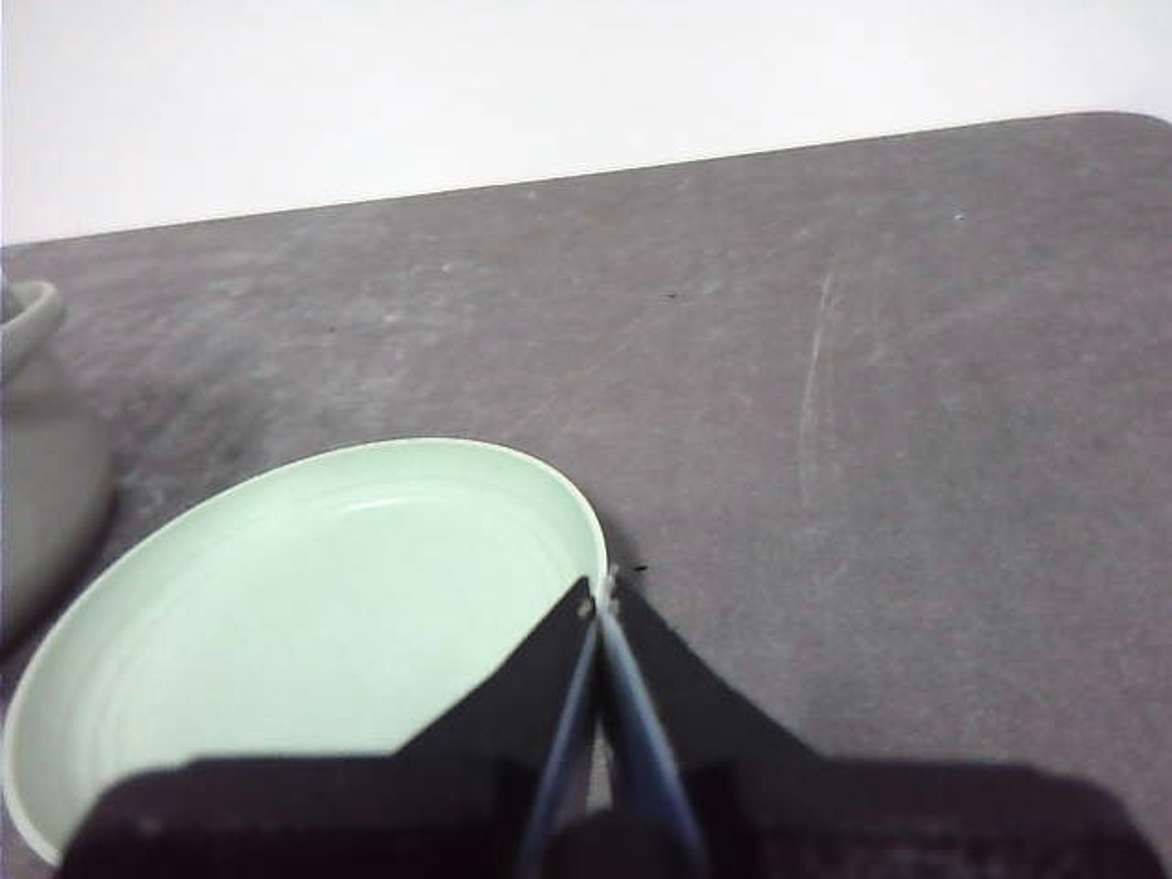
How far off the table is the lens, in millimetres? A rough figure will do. The camera is at 216mm.
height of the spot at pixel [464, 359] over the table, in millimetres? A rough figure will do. It's 0mm up.
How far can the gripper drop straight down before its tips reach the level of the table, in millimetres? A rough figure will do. The tips are 121mm up.
